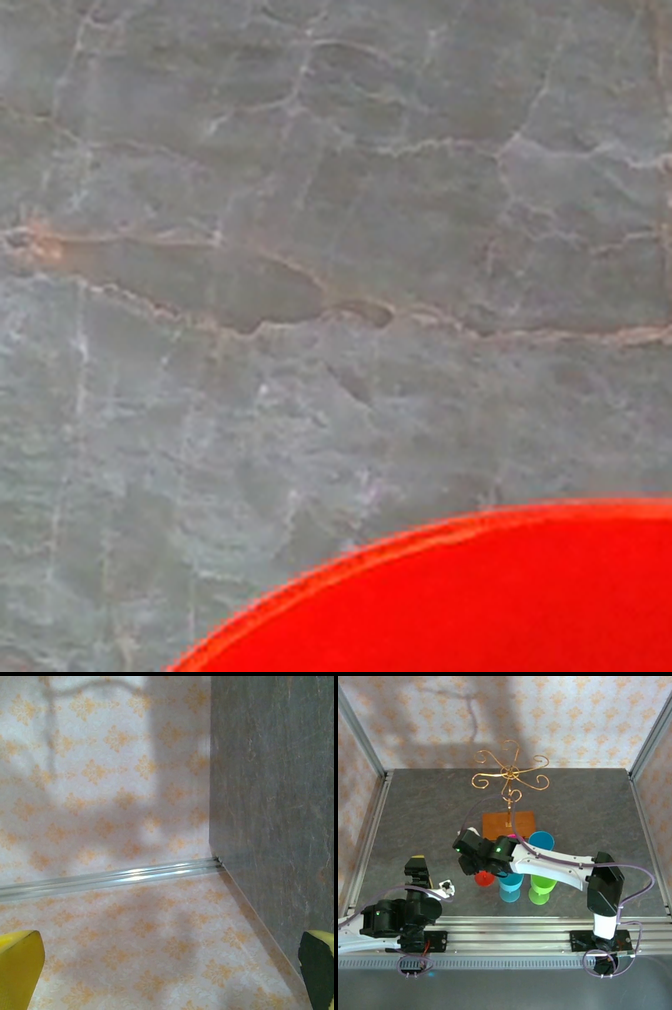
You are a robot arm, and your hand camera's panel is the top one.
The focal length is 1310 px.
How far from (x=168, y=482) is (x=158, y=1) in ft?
0.32

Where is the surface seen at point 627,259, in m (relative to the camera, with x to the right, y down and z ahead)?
(0.053, -0.014, 0.253)

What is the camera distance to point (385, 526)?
0.803 feet

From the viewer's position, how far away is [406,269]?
0.25 metres

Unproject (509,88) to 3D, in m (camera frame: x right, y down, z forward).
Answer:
(0.032, -0.047, 0.260)

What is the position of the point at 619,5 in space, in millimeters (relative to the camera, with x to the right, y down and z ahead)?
(53, -63, 262)

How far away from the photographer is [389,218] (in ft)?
0.84

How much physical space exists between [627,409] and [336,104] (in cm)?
8.0

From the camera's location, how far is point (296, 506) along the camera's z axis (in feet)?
0.81

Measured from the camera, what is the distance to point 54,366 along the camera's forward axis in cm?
25.2

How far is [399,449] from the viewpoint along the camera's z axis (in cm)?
24.7

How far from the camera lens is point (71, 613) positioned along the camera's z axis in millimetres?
243

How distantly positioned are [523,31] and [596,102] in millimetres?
20

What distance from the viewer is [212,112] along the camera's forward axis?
26.1 cm

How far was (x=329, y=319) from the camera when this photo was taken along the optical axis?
9.93 inches
